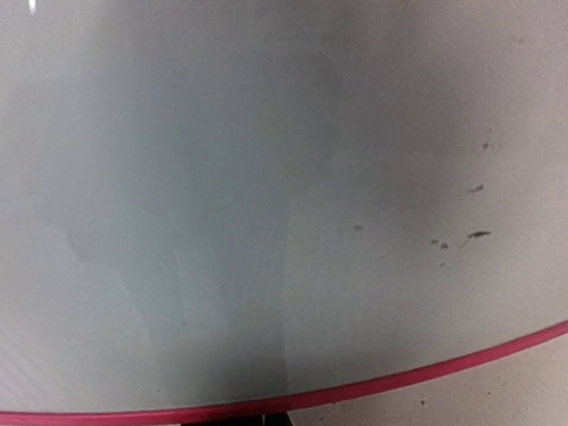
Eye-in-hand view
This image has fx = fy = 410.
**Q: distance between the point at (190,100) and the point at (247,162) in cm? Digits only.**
1.7

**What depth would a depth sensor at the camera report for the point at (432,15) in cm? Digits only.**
8.4

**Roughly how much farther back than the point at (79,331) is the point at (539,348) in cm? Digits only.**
3.4

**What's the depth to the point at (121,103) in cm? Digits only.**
7.4

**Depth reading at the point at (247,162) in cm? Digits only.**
8.0

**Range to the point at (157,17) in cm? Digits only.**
7.2

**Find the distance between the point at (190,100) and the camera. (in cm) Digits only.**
7.6

